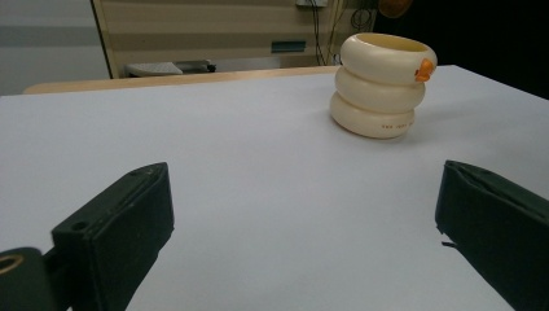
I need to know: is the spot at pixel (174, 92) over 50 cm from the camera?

no

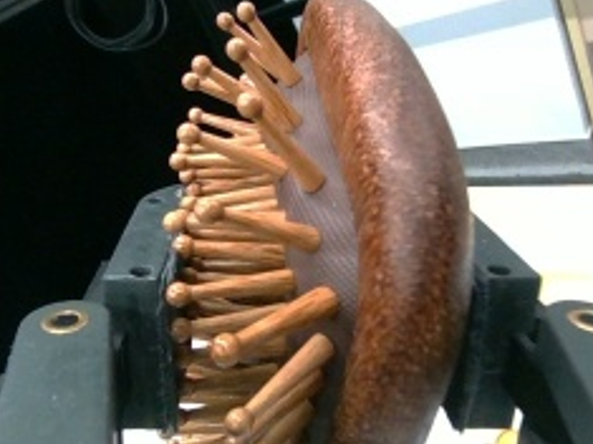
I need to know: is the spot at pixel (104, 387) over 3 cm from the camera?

yes

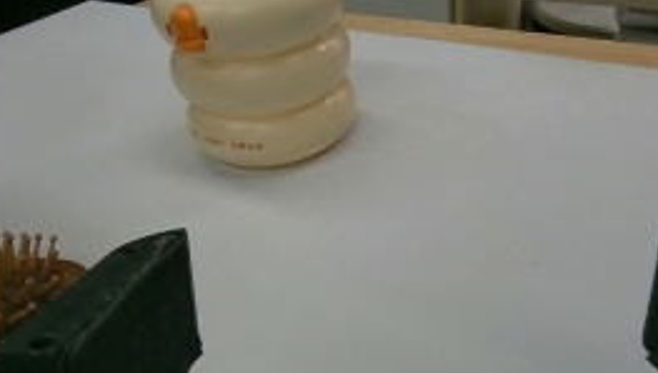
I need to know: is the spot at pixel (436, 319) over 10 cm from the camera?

yes

